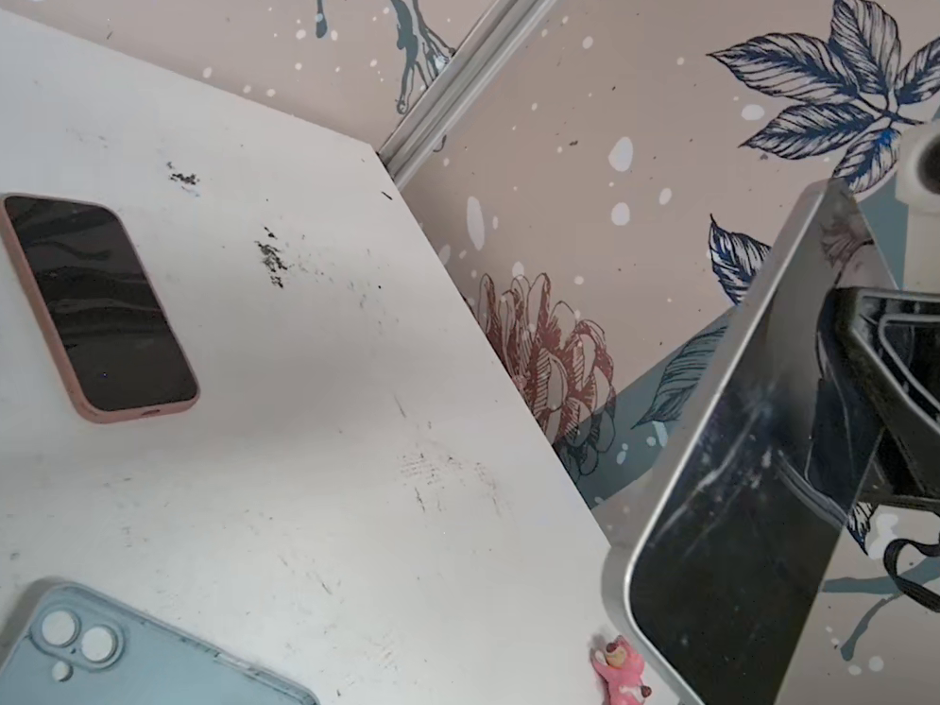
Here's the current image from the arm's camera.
**When the phone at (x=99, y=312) is dragged toward the photo's centre, which side of it leads, right or left?
(A) right (B) left**
A

**Is a leftward sweep from the image centre the one that risks meeting the phone?
(A) yes (B) no**
A

